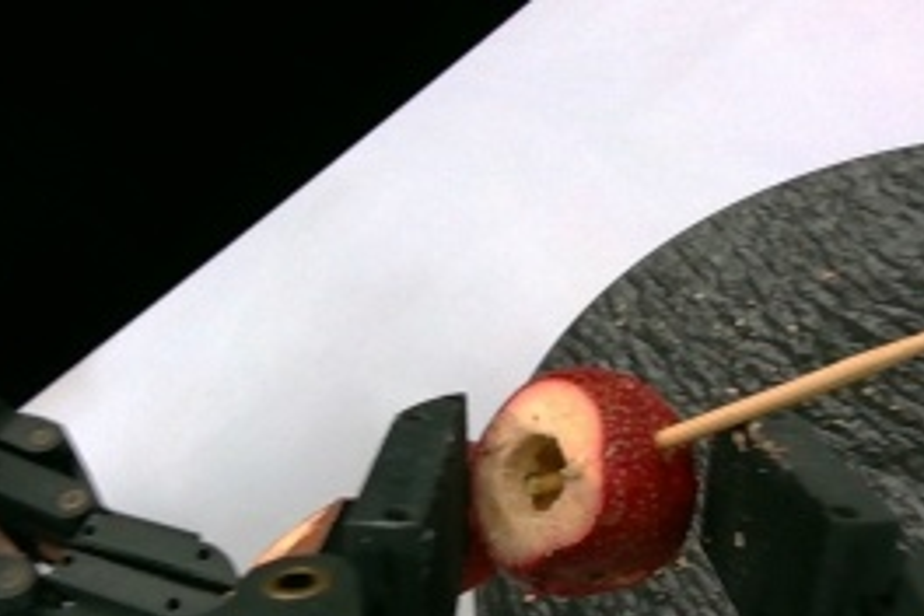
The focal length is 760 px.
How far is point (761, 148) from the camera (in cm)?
29.2
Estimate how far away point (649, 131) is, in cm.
33.8
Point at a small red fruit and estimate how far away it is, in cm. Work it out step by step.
Location: (579, 491)
Edges: (584, 369), (584, 593)
Apparent span = 593 - 369 = 224 px
True span ≈ 2.9 cm
Distance = focal length · true span / apparent span = 760 · 2.9 / 224 = 9.8 cm
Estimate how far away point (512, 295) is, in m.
0.307
